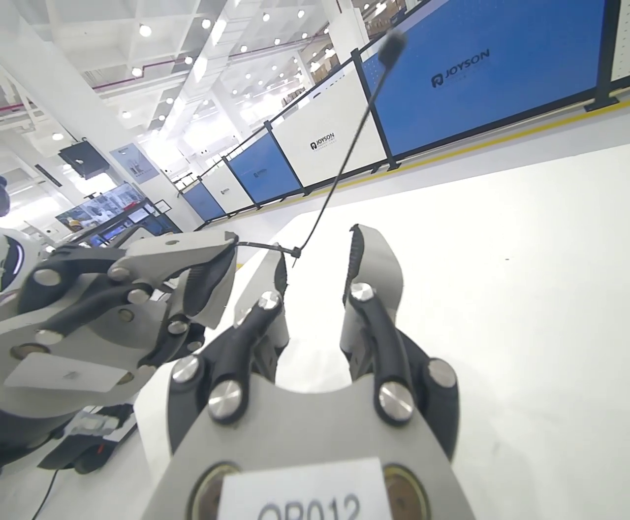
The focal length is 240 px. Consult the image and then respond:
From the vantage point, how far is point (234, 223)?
12.621ft

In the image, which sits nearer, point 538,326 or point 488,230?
point 538,326

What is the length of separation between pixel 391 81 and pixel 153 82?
250.30 inches

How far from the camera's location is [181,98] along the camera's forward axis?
18.694 feet

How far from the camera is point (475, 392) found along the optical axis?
171 mm

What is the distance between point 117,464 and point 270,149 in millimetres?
3155

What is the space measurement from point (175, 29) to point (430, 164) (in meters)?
6.394

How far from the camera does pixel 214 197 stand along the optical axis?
4.413 m

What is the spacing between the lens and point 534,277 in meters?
0.216

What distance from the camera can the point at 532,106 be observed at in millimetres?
1631

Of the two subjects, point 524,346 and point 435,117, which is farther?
point 435,117

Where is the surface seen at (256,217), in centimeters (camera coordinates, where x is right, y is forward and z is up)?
(-94.9, 346.8, 49.1)

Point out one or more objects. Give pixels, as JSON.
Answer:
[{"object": "black zip tie", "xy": [297, 252]}]

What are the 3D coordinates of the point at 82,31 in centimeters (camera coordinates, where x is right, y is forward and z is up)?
(-457.9, 417.7, 419.3)

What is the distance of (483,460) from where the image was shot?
0.142 metres

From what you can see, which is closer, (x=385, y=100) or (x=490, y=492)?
(x=490, y=492)

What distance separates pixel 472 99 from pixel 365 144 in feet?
3.148

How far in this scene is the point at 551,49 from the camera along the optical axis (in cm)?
141.4
